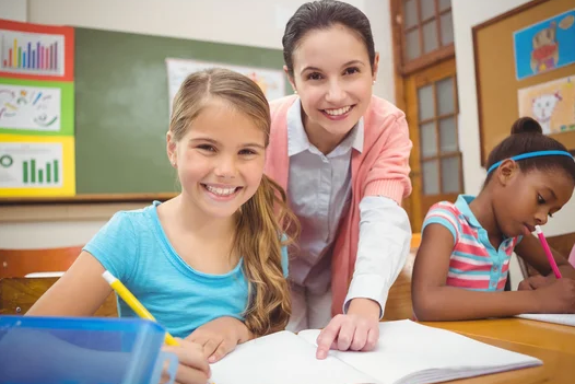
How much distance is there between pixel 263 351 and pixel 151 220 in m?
0.39

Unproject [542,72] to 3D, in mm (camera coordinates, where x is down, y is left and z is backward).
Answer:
(-436, -934, -1620)

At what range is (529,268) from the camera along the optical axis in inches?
56.3

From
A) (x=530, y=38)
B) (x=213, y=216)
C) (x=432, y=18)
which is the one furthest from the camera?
(x=432, y=18)

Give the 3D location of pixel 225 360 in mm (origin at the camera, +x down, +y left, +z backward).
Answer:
(228, 84, -606)

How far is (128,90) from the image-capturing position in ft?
10.0

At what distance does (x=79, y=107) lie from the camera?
2922 mm

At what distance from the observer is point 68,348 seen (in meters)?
0.35

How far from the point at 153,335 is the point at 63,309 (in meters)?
0.45

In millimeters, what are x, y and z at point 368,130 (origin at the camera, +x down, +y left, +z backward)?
(-158, -210, -1142)

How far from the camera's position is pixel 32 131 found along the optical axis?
2792 mm

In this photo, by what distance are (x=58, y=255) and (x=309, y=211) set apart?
148 centimetres

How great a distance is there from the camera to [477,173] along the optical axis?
242 cm

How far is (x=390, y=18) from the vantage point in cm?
385

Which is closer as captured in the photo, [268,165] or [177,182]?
[177,182]

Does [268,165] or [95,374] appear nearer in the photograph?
[95,374]

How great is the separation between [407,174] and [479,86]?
1.32 meters

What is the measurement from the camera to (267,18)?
3581 mm

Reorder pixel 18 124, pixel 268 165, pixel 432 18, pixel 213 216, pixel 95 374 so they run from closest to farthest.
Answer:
pixel 95 374 → pixel 213 216 → pixel 268 165 → pixel 18 124 → pixel 432 18

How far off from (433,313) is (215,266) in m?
0.45

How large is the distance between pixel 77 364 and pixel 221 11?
346 cm

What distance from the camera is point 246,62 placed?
345cm

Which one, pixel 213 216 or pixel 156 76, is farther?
pixel 156 76
